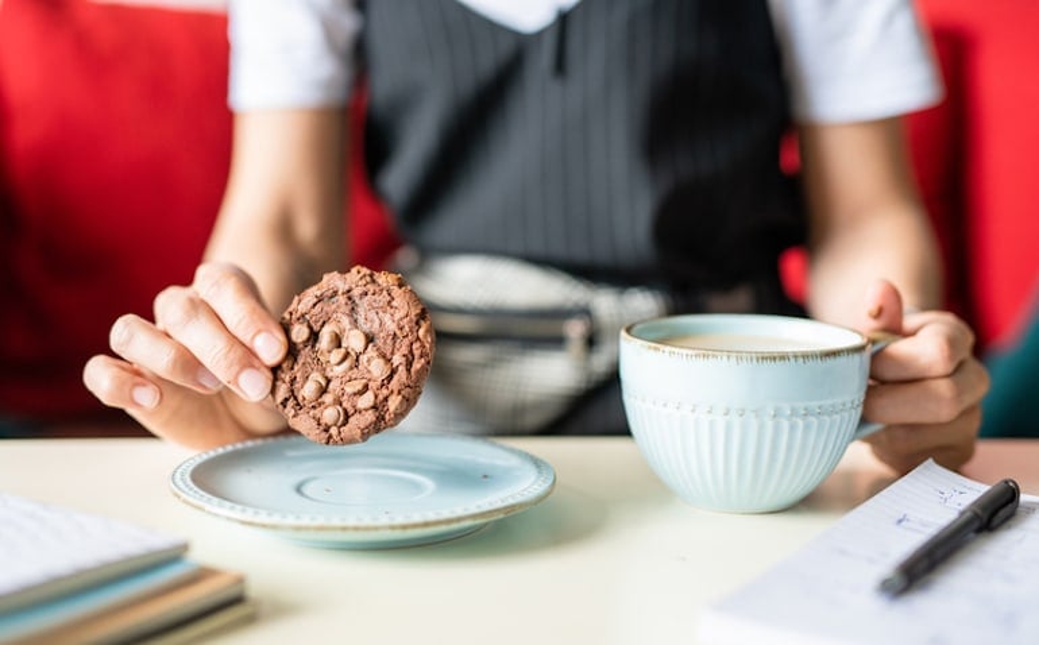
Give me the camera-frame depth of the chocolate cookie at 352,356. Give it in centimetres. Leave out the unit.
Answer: 69.6
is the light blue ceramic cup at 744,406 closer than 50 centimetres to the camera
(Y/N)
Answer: N
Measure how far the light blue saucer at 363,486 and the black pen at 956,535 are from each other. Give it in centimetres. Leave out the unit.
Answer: 23.7
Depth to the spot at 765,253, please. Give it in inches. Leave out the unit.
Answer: 41.0
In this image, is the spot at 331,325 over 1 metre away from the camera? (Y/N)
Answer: N
